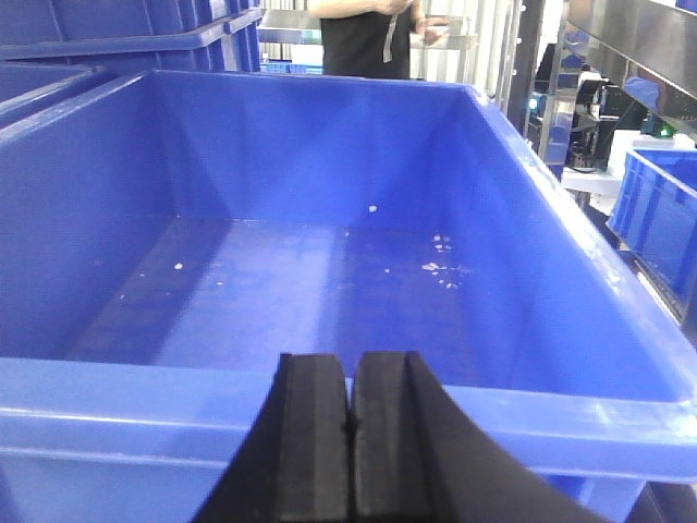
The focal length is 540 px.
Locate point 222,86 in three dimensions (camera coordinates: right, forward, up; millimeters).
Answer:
(-130, 561, 163)

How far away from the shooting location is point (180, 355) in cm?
41.6

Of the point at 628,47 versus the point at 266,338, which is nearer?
the point at 266,338

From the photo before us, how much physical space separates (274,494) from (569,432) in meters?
0.099

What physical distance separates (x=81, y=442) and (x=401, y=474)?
105 mm

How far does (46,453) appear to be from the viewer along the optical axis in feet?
0.484

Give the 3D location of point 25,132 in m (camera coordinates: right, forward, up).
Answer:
(-0.211, 0.357, 0.073)

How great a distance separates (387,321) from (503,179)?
0.537ft

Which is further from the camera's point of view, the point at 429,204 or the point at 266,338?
the point at 429,204

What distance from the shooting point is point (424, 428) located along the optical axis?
0.084 meters

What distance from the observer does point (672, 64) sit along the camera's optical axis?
572 millimetres

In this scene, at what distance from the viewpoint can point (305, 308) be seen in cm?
47.7

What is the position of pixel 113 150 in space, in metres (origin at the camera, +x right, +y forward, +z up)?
(-0.205, 0.475, 0.081)

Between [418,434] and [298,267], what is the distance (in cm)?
45.7

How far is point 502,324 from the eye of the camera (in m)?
0.350

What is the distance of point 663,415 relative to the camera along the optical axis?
0.151m

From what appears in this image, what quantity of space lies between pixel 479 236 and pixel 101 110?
32.9 cm

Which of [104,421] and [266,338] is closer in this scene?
[104,421]

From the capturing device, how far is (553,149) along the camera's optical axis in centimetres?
88.1

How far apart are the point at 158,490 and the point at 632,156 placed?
3.524 feet

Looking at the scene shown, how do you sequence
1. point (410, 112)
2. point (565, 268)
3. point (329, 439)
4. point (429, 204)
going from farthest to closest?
point (429, 204)
point (410, 112)
point (565, 268)
point (329, 439)

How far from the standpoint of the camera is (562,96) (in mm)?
848

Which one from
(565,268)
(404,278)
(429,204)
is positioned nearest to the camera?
(565,268)
